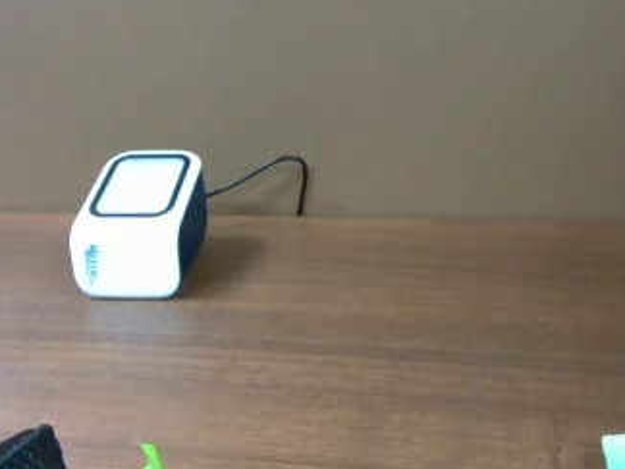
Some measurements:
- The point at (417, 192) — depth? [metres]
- Approx. 0.62 m.
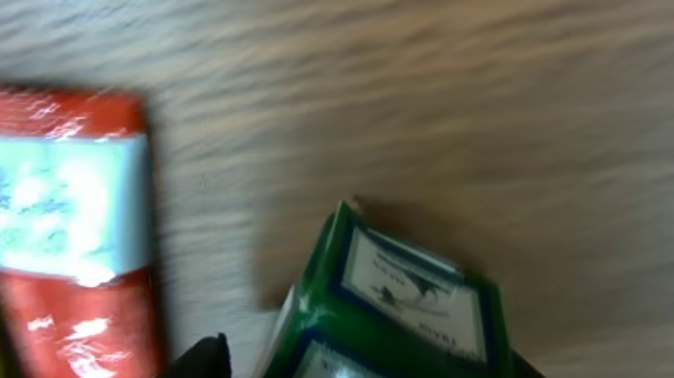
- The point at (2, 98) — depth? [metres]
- Approx. 0.09 m.
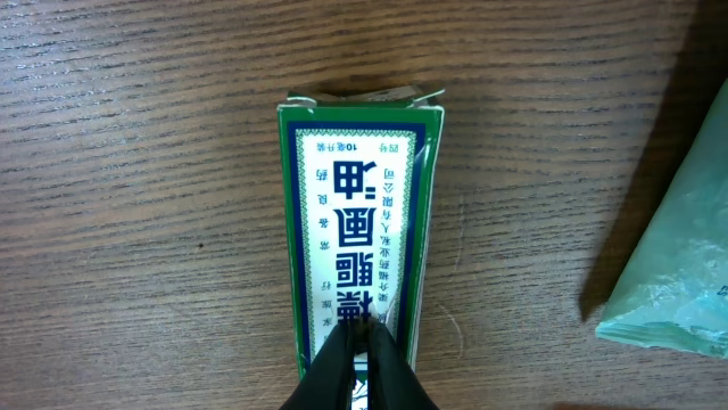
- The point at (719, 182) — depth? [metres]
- Approx. 0.09 m.
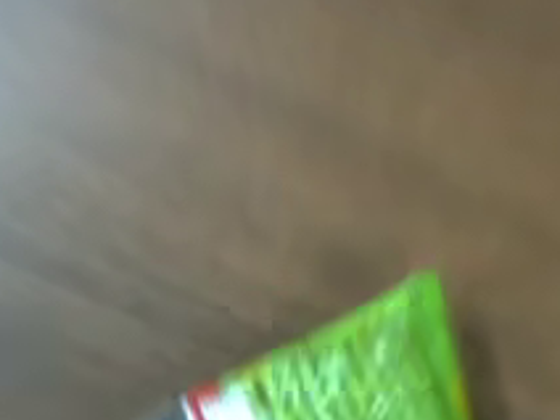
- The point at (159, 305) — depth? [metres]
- Approx. 0.25 m.
